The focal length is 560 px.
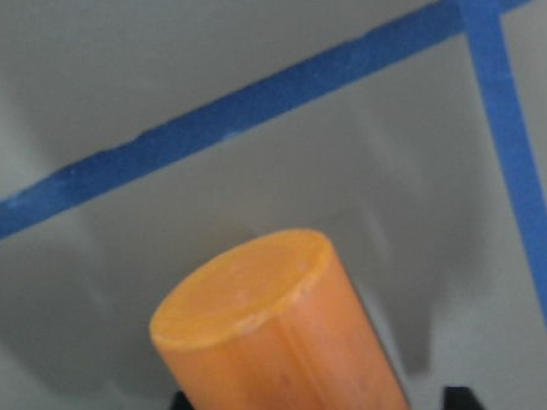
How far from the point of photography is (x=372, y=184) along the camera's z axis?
0.498 ft

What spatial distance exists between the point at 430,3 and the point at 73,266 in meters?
0.115

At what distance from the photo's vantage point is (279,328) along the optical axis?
4.26 inches

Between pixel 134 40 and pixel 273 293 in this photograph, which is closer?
pixel 273 293

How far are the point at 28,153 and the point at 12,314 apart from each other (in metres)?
0.043

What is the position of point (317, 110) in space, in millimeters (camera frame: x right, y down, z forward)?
(12, -25, 145)

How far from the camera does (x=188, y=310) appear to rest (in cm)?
12.4

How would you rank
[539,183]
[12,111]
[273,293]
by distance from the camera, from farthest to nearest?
[539,183], [12,111], [273,293]

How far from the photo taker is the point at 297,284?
11.3cm

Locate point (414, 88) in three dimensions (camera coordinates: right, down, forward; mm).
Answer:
(37, -31, 147)

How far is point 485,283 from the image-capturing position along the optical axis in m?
0.165

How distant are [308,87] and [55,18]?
0.205 ft

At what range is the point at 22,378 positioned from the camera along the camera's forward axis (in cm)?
15.0

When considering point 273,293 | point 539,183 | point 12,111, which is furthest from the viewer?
point 539,183

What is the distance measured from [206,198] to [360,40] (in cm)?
5.7

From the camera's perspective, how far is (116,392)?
0.510 feet

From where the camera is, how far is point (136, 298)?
15.0 centimetres

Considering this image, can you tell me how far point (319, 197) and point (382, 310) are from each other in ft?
0.130

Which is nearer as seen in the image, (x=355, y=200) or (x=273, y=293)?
(x=273, y=293)

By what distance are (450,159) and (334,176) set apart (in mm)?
33

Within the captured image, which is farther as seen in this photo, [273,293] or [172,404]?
[172,404]

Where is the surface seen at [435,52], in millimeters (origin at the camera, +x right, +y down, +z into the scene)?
(42, -40, 146)

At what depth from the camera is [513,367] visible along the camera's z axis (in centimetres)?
17.3
